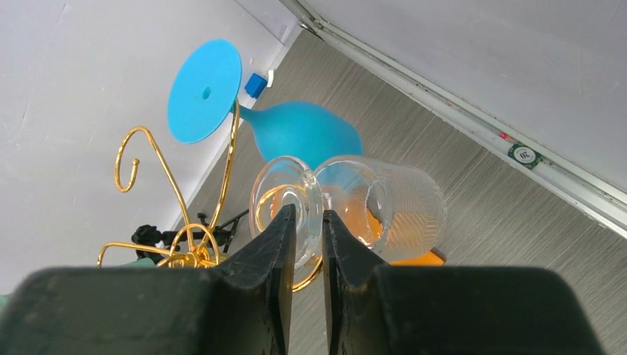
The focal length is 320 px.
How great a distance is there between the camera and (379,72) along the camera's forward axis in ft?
1.735

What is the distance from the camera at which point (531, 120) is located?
370 mm

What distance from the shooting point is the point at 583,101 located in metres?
0.257

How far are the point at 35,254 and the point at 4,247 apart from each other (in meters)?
0.052

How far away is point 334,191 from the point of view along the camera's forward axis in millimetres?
171

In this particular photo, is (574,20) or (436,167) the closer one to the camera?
(574,20)

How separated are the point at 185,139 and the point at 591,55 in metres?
0.266

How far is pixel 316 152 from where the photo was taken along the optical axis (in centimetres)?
26.8

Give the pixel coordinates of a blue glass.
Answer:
[299, 133]

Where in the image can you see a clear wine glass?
(399, 211)

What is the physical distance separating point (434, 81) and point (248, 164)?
37.9 cm

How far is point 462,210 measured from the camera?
16.97 inches

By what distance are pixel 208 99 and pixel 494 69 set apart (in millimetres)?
277

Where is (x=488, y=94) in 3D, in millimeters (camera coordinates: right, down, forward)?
(214, -104, 392)

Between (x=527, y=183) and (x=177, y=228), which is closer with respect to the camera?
(x=527, y=183)

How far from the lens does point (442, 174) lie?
17.75 inches

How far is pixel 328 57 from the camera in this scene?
58.1 centimetres

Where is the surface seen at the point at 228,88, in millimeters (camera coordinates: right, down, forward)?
(-56, -57, 203)
